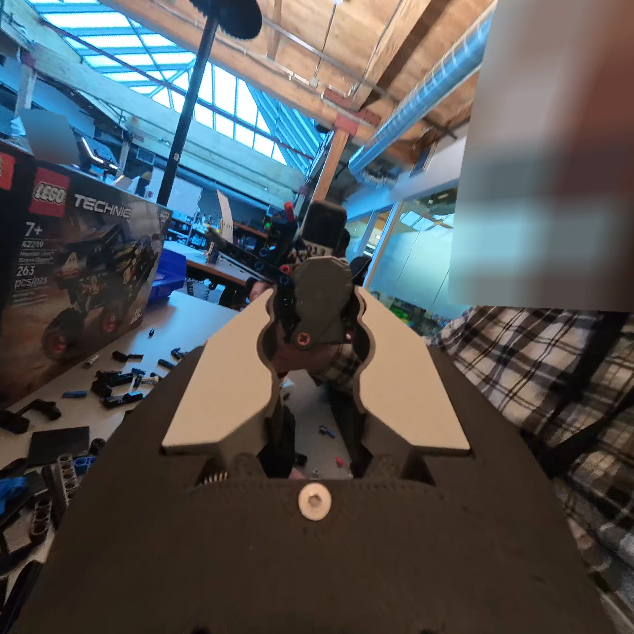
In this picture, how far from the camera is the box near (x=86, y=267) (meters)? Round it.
0.24 m.
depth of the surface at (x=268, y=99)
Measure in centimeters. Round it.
482 cm.
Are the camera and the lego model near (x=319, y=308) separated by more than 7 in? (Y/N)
N.
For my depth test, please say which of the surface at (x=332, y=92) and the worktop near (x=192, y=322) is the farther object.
The surface at (x=332, y=92).
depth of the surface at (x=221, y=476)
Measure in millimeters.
66 mm.
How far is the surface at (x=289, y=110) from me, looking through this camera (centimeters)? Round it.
478 cm.
